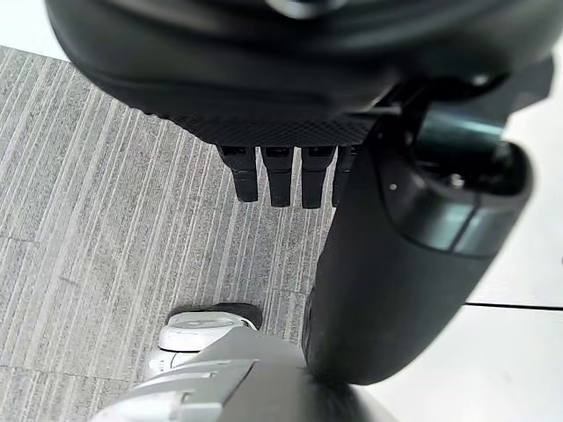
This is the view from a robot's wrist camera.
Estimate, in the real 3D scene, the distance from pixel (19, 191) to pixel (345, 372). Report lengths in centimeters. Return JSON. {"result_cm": 75}
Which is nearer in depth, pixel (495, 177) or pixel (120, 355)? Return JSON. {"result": "pixel (495, 177)"}
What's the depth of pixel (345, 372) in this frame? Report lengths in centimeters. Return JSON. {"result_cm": 7}
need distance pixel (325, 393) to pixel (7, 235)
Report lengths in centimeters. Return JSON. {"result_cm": 73}
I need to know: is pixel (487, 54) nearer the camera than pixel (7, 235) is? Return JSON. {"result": true}
